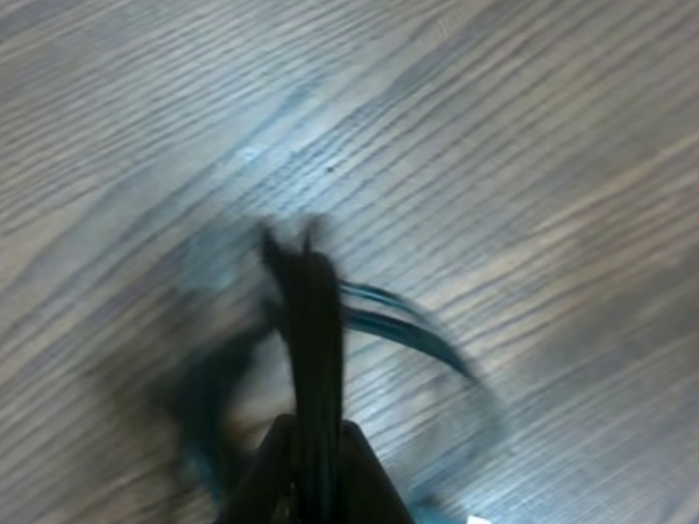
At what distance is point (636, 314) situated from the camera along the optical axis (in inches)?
12.18

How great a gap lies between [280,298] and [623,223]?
0.18 metres

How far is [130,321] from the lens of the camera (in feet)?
0.87

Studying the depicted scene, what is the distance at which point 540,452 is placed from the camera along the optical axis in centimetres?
30.0

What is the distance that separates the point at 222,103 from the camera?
0.27 meters

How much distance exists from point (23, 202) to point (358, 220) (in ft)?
0.52

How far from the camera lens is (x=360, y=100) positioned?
0.28 m

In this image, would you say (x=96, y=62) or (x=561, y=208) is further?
(x=561, y=208)

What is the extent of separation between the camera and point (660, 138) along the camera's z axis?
312 millimetres

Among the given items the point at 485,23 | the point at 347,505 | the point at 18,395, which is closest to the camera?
the point at 347,505

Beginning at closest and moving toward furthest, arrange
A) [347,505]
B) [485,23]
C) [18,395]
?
[347,505], [18,395], [485,23]

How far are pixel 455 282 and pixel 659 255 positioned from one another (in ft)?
0.37

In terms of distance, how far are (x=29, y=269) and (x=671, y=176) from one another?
0.33 metres

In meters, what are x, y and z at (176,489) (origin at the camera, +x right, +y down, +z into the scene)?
(-0.082, 0.107, 0.270)

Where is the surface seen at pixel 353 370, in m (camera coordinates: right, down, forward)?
(0.001, 0.053, 0.284)

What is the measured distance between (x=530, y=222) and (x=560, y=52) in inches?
3.60

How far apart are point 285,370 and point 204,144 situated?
0.379 ft

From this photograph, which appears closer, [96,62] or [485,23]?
[96,62]

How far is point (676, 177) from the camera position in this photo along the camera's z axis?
314 millimetres

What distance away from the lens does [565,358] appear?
0.30m

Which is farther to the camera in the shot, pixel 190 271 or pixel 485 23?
pixel 485 23

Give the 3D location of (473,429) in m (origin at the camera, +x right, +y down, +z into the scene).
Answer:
(0.062, 0.084, 0.294)

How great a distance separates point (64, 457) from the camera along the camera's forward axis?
26.1 centimetres
